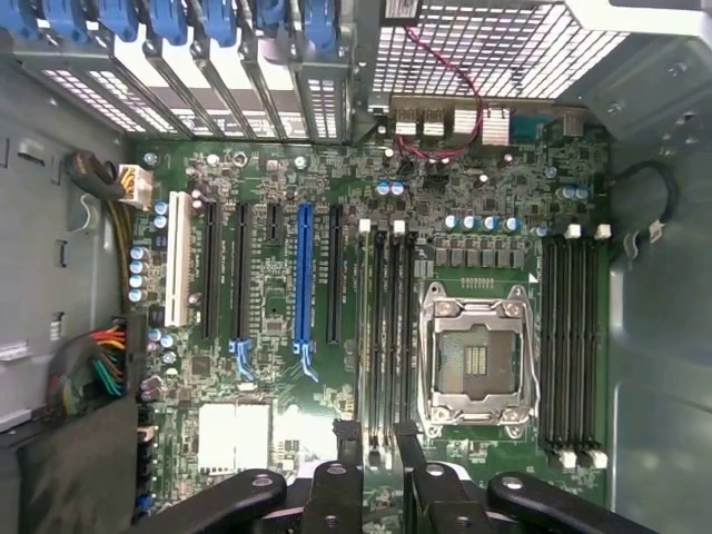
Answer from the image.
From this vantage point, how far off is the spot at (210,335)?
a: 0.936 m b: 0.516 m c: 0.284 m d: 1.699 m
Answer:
c
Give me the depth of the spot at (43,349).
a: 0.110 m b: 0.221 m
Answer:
b
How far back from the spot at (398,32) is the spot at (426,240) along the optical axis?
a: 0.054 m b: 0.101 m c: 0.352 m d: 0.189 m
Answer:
b
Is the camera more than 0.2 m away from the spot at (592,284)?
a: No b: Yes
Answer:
b
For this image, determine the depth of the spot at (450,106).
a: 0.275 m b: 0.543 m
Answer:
a
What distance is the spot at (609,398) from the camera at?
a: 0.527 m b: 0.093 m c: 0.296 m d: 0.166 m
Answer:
c
